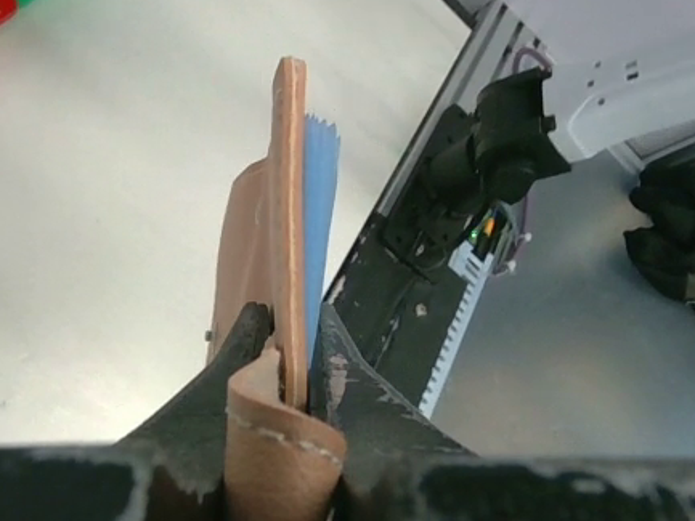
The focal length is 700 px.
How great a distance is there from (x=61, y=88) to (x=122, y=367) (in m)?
0.202

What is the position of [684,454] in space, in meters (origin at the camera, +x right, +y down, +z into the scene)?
(0.357, 0.206, 0.771)

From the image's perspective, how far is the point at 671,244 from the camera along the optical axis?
2.661 ft

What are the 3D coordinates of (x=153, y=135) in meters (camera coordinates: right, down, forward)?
(-0.146, -0.094, 0.507)

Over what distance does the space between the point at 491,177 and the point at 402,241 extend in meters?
0.094

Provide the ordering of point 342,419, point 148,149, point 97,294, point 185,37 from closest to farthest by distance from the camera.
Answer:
point 342,419, point 97,294, point 148,149, point 185,37

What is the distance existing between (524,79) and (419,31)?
0.691ft

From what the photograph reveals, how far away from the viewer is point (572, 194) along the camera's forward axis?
2.615 ft

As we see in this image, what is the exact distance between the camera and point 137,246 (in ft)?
1.560

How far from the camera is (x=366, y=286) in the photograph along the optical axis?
58.3 centimetres

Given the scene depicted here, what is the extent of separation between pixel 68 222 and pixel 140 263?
0.056 meters

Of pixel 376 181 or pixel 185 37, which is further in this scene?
pixel 376 181

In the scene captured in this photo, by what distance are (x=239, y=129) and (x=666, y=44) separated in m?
0.325

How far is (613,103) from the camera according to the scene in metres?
0.514

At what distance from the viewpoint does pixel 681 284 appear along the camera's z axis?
82.1 cm

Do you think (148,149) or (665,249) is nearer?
(148,149)

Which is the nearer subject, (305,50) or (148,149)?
(148,149)

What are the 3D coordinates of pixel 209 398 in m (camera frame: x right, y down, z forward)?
(-0.019, 0.018, 0.092)

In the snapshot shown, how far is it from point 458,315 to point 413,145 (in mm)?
168

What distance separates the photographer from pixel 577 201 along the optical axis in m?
0.798

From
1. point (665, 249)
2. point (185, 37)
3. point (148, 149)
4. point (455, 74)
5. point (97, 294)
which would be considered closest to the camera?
point (97, 294)

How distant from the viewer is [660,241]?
813 millimetres

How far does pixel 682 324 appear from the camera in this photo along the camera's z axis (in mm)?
846
